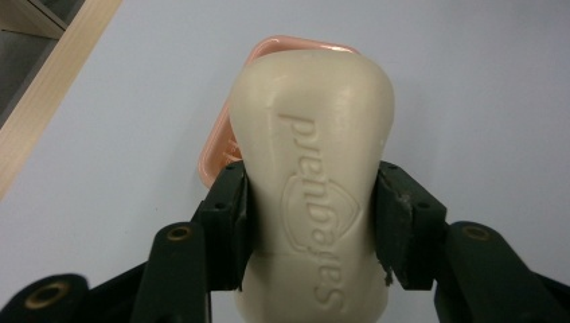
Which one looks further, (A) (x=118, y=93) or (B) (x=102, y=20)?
(B) (x=102, y=20)

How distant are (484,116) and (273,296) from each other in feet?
0.630

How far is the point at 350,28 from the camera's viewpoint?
247 millimetres

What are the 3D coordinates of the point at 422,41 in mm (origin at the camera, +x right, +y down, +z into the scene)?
(108, -95, 228)

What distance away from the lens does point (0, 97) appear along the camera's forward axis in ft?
4.855

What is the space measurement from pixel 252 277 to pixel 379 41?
216mm

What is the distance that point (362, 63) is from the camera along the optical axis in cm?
8.4

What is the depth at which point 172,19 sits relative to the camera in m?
0.301

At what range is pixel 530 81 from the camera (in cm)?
19.9

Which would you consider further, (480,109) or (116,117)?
(116,117)

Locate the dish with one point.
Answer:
[269, 51]

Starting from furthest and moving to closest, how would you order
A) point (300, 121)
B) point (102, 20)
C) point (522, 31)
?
1. point (102, 20)
2. point (522, 31)
3. point (300, 121)

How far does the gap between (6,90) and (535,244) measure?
2.112 metres

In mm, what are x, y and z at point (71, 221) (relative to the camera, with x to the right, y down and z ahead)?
(-179, 50, 243)

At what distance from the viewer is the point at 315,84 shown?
0.080 m

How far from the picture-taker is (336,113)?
0.262 ft

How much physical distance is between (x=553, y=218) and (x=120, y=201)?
0.301 meters

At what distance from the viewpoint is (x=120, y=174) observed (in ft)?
0.814
